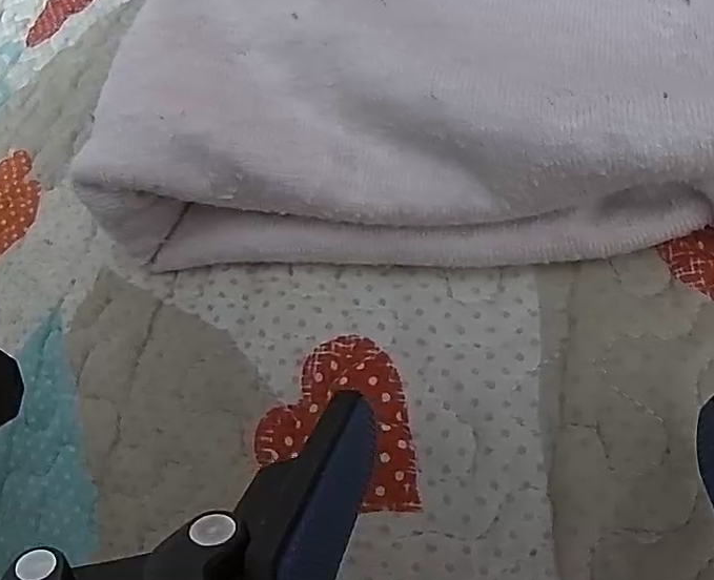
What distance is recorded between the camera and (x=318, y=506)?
9.1 centimetres

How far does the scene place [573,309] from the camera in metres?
0.152

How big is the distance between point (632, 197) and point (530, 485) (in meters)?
0.071

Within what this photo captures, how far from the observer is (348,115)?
0.156 meters

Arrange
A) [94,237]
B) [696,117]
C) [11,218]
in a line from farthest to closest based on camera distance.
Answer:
[11,218] > [94,237] > [696,117]

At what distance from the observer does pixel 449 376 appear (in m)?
0.152

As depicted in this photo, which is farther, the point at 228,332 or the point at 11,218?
the point at 11,218

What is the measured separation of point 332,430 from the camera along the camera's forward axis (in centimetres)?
10.7

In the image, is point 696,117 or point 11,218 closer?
point 696,117

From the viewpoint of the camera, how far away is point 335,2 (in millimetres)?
167

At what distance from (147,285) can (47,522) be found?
3.10 inches

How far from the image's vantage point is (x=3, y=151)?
0.274m

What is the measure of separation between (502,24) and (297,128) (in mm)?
58

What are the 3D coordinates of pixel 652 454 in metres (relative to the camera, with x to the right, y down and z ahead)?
(0.062, 0.037, 0.127)

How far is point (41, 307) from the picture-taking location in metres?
0.207

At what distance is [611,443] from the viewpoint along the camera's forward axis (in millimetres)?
131

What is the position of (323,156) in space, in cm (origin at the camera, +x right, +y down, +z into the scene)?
(-0.9, -3.3, 15.8)

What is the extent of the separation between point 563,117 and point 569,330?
0.052 meters

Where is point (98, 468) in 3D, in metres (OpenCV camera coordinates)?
(-0.075, 0.050, 0.168)

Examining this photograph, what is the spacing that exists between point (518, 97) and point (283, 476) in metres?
0.094

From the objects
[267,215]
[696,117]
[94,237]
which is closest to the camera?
[696,117]

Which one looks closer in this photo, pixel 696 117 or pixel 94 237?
pixel 696 117

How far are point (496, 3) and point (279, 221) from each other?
0.081 metres
